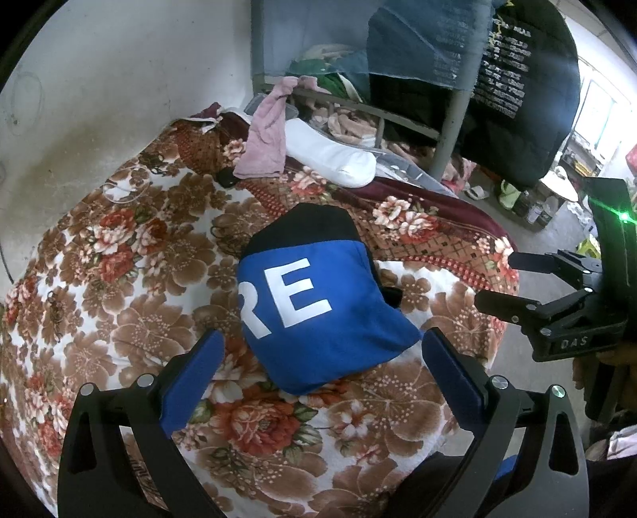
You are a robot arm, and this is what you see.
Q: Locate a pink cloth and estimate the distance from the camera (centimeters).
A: (267,144), 76.1 cm
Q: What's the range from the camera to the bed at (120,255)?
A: roughly 53.0 cm
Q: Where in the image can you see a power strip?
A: power strip not visible
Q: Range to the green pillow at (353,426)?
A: not in this picture
